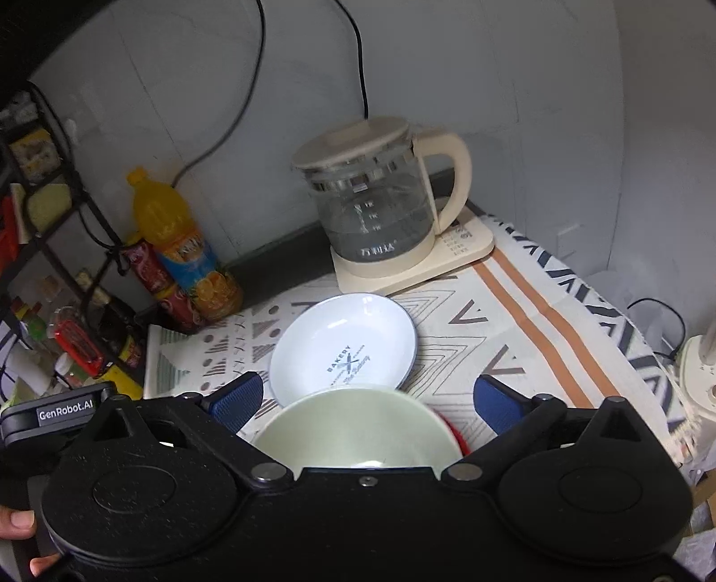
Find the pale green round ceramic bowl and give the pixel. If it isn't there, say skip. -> (358, 425)
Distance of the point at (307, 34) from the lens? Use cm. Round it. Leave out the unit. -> 36
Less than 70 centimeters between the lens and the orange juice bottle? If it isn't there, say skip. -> Yep
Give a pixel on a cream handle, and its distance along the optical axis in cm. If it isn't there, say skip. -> (463, 168), 37 centimeters
